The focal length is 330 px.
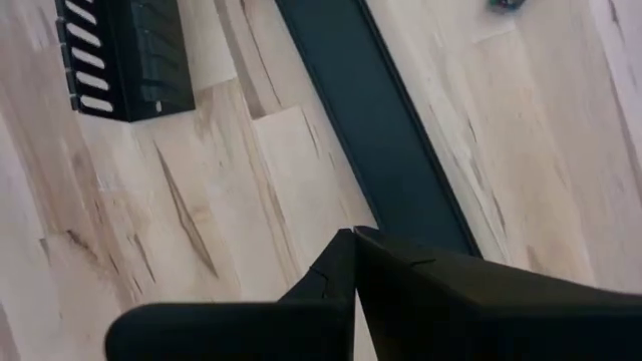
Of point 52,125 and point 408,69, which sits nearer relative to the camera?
point 408,69

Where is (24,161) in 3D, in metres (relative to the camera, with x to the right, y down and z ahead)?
(-0.216, -0.015, 0.232)

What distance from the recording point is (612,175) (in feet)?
0.650

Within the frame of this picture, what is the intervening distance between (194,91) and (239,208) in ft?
0.279

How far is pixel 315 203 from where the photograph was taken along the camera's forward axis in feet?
0.705

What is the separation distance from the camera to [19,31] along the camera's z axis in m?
0.228

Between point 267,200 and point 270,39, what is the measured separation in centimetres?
10.6

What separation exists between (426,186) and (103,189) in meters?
0.223

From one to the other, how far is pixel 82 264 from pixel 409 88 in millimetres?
259

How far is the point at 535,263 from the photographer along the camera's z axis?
0.204m

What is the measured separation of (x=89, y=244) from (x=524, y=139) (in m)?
0.303

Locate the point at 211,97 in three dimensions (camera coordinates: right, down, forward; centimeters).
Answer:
(-7.5, -5.7, 21.8)

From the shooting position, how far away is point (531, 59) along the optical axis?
20.0 centimetres

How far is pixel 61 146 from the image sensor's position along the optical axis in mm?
229

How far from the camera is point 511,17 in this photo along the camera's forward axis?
7.86 inches

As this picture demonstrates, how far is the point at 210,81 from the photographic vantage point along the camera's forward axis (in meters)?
0.218

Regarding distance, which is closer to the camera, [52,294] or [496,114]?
[496,114]

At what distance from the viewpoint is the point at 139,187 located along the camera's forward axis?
22.5cm

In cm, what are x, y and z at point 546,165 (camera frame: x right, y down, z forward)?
(14.0, -1.0, 20.1)

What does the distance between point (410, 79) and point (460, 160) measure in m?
0.061
